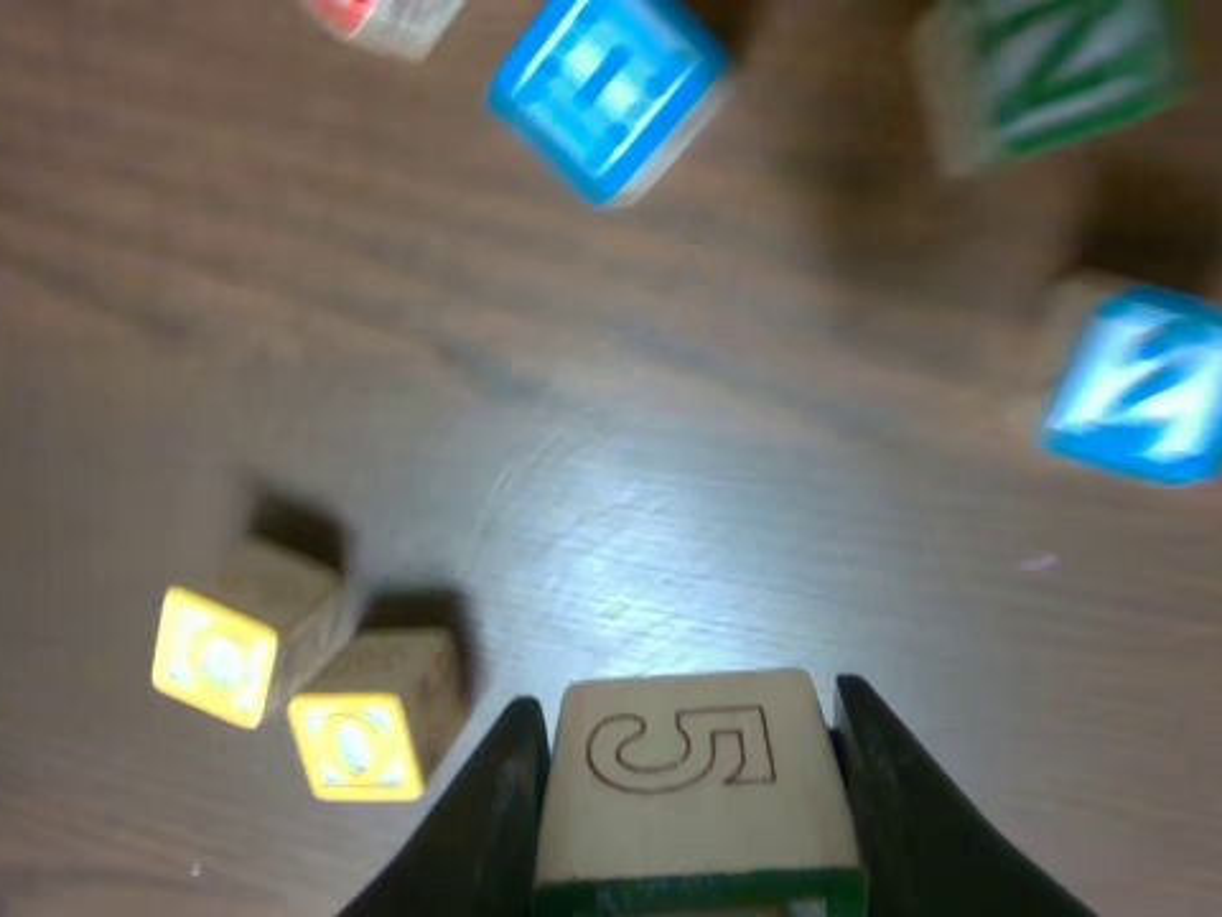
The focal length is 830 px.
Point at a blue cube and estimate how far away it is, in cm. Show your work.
Location: (1174, 360)
Edges: (1131, 478), (1195, 298)
Size in pixels = sqrt((1195 - 1131)**2 + (478 - 298)**2) = 191 px
Actual size ~ 3.3 cm
Depth = focal length * actual size / size in pixels = 830 * 3.3 / 191 = 14.3 cm
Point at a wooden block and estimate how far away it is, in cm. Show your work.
Location: (253, 632)
Edges: (212, 714), (284, 549)
Size in pixels = sqrt((284 - 212)**2 + (714 - 549)**2) = 180 px
Actual size ~ 4.3 cm
Depth = focal length * actual size / size in pixels = 830 * 4.3 / 180 = 19.8 cm
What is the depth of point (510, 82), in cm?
14.5
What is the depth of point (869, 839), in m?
0.074
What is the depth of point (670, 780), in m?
0.084
